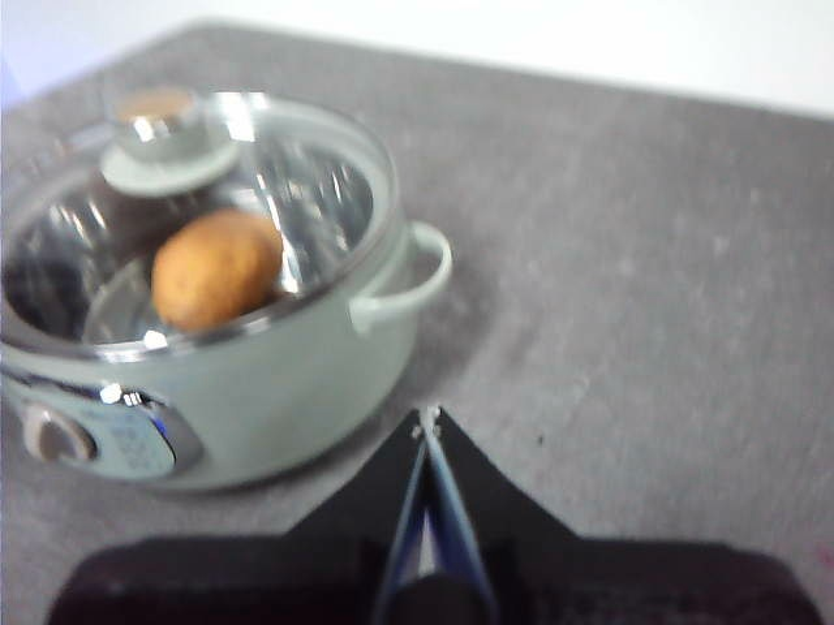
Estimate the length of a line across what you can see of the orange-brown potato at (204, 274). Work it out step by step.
Physical size ~ 8.8 cm
Endpoints: (153, 300), (281, 236)
Size in the image = sqrt((281 - 153)**2 + (300 - 236)**2) = 143 px
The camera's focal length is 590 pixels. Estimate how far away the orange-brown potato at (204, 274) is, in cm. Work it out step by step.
Distance from the camera = focal length * physical size / size in the image = 590 * 8.8 / 143 = 36.3 cm
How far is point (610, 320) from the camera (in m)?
0.437
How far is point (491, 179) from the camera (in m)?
0.579
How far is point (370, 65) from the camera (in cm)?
79.1
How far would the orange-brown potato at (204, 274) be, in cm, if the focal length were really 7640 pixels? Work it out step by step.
Distance from the camera = focal length * physical size / size in the image = 7640 * 8.8 / 143 = 470.2 cm
